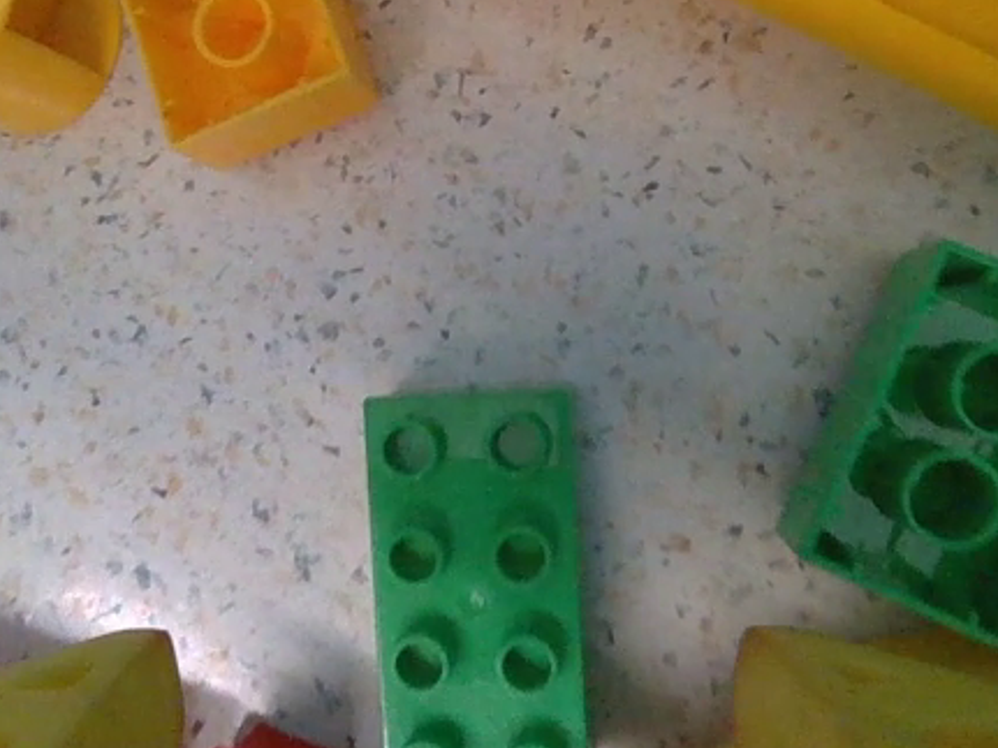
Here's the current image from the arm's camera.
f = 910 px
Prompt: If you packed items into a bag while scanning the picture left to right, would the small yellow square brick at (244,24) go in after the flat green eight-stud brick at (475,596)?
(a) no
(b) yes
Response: a

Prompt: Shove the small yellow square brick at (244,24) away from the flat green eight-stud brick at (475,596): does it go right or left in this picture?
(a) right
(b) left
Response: b

